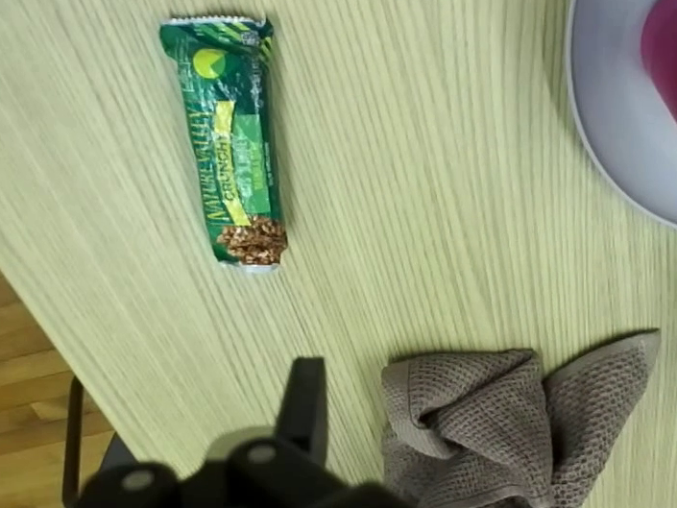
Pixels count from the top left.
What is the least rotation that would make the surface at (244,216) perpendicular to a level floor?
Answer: Around 87 degrees.
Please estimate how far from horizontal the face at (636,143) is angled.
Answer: Around 12 degrees.
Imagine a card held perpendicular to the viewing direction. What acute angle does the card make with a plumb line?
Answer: Around 57 degrees.
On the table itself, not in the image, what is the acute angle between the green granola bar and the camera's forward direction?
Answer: Around 2 degrees.
